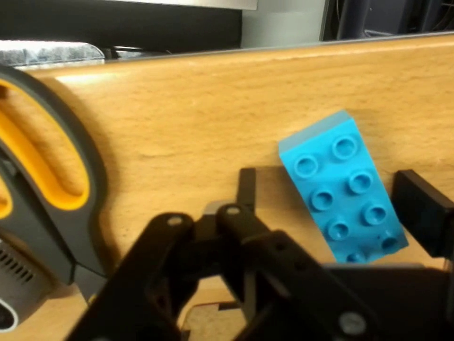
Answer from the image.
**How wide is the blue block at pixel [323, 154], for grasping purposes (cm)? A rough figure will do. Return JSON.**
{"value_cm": 3}

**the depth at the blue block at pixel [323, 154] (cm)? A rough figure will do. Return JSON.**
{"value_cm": 14}

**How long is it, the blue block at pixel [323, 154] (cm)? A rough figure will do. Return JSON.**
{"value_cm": 7}

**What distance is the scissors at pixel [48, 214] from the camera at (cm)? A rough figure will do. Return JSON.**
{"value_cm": 17}

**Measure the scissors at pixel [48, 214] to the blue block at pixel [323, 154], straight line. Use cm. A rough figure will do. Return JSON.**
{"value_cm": 13}

